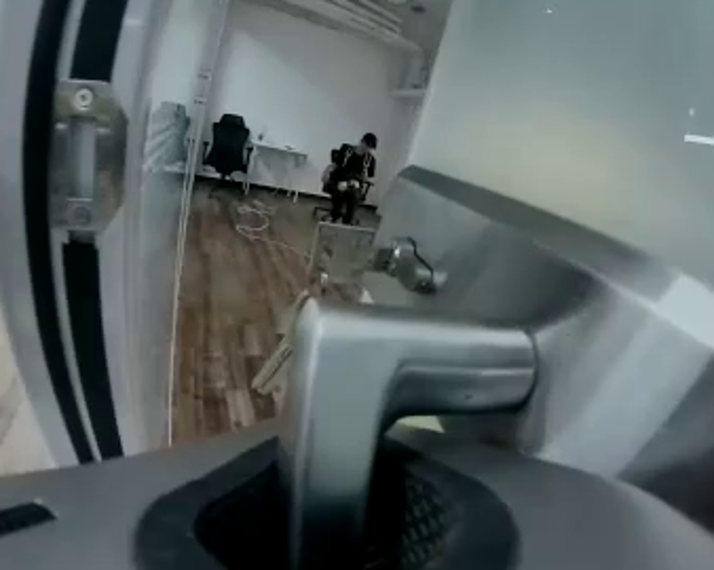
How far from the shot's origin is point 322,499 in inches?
3.04

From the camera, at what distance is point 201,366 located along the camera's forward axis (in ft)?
4.40

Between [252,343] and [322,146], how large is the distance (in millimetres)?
4120

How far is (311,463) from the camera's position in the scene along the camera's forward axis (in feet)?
0.25

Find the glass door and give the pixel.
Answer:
[708, 64]

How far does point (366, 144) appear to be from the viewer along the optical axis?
3.87 metres

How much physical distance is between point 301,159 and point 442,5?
10.161 feet

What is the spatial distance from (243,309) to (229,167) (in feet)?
10.54

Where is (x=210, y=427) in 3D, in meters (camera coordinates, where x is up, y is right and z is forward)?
(-0.547, -0.543, 1.083)

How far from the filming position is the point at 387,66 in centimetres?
457.6

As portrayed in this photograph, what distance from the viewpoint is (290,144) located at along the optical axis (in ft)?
15.28

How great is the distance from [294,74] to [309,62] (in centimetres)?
31.4

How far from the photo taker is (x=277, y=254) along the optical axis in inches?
108.24

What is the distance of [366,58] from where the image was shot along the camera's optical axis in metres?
4.42

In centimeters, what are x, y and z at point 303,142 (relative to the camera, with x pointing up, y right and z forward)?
(226.5, -83.7, 470.3)
